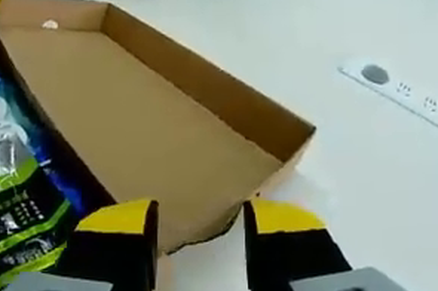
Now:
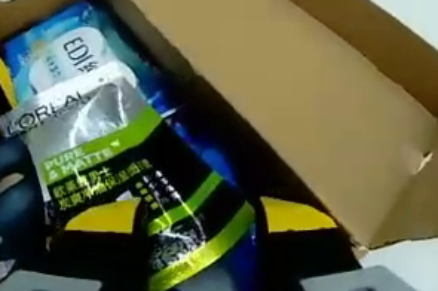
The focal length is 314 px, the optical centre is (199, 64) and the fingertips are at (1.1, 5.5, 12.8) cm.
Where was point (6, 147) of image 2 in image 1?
out of view
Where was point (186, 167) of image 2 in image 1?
[50, 198]
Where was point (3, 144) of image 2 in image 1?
out of view
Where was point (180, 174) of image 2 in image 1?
[45, 203]
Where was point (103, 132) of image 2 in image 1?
out of view
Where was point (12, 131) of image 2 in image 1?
out of view
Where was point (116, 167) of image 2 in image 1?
[3, 197]
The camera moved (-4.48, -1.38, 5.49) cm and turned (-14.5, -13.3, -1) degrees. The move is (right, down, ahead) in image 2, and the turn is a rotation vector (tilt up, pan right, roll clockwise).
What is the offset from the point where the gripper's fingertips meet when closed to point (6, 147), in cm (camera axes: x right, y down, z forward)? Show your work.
Match in image 1: out of view, so can't triangulate
Estimated depth: about 16.1 cm
Right of the camera: about -11.8 cm
Down from the camera: about 5.1 cm
From the fingertips = (right, down, depth) - fingertips = (-11.8, 5.1, 16.1) - (1.1, 5.5, 12.8) = (-12.9, -0.4, 3.3) cm
Between the fingers? no
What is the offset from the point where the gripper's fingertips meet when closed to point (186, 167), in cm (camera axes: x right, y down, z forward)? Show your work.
Match in image 1: (50, 198)
Lens distortion: too large to triangulate
Estimated depth: about 14.3 cm
Right of the camera: about -0.6 cm
Down from the camera: about 4.9 cm
From the fingertips = (right, down, depth) - fingertips = (-0.6, 4.9, 14.3) - (1.1, 5.5, 12.8) = (-1.7, -0.6, 1.5) cm
Between the fingers? no
